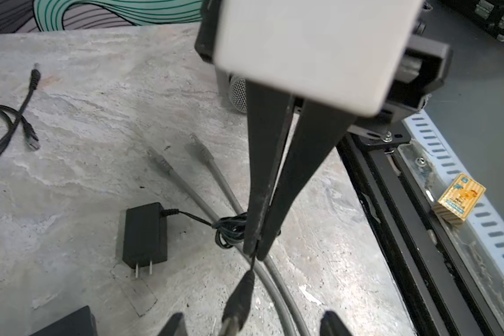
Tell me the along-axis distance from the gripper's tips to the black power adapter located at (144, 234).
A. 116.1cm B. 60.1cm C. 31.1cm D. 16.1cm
D
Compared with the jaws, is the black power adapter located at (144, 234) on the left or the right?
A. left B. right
A
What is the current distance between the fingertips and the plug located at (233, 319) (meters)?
0.007m
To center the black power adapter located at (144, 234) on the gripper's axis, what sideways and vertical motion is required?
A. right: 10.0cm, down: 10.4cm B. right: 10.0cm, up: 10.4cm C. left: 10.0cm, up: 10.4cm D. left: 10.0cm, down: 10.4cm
D
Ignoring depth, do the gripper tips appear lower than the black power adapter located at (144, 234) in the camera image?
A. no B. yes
B
